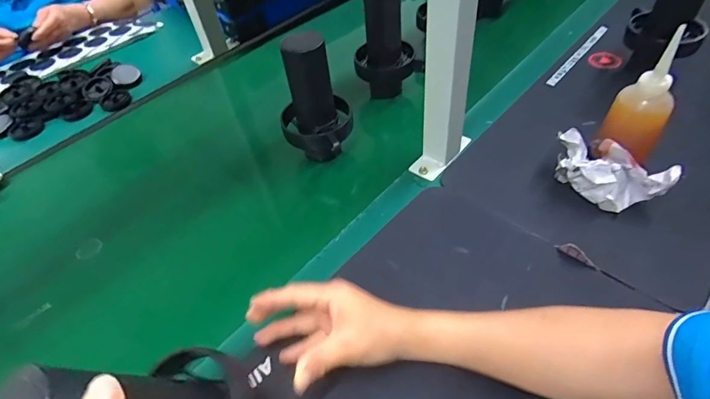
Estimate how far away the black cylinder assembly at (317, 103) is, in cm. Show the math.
Opposite edges: (285, 37), (332, 159)
Physical span ~ 17.2 cm
Span in pixels = sqrt((332 - 285)**2 + (159 - 37)**2) = 131 px
Focal length ~ 400 px
Distance = focal length * physical span / span in pixels = 400 * 17.2 / 131 = 52.5 cm
